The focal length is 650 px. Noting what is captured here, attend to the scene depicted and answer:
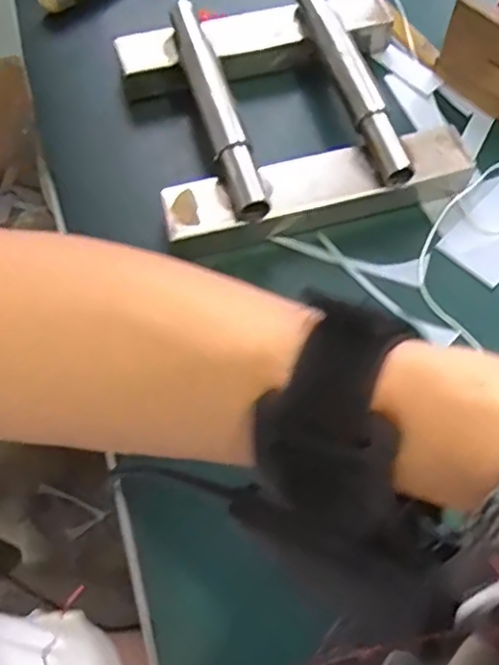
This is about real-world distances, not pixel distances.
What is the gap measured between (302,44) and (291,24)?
16 mm

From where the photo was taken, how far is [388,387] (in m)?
0.15

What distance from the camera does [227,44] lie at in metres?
0.44

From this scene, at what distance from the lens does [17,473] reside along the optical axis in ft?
3.42

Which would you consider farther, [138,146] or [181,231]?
[138,146]

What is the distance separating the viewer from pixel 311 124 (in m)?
0.51

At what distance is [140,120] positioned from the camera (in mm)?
456

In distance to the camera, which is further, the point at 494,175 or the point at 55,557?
the point at 55,557

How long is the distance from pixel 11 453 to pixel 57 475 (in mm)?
78

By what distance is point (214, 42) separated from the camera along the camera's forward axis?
1.416 ft

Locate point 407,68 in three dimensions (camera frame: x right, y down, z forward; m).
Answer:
(0.116, -0.194, 0.461)

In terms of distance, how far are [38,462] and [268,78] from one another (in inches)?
30.58

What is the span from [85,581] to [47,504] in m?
0.13

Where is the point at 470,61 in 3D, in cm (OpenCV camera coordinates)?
(15.3, -18.7, 43.2)

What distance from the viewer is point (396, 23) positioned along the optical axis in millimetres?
463

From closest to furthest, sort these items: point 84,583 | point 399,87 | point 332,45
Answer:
point 332,45, point 399,87, point 84,583

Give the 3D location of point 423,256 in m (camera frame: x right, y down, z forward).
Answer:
(0.108, -0.047, 0.397)

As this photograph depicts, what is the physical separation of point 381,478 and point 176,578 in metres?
0.20

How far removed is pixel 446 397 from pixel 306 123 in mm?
407

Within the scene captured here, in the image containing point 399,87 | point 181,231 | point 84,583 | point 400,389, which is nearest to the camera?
point 400,389

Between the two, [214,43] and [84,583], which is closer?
[214,43]

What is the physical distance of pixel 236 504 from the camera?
21.4 centimetres

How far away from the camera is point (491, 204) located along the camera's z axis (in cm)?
41.3
